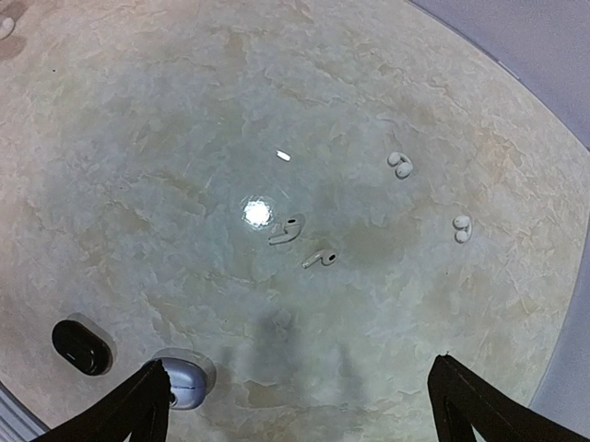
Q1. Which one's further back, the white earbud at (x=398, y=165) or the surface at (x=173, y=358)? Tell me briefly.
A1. The farther one is the white earbud at (x=398, y=165).

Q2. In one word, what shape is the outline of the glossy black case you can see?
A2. Oval

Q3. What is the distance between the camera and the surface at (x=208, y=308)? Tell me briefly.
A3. 26.9 cm from the camera.

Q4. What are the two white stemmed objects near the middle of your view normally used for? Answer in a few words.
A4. Listening to audio

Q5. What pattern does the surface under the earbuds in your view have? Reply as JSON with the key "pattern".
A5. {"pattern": "marbled"}

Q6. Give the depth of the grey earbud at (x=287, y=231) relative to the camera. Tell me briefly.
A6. 28.5 cm from the camera.

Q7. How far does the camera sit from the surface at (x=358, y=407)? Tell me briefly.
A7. Roughly 26.8 cm from the viewpoint.

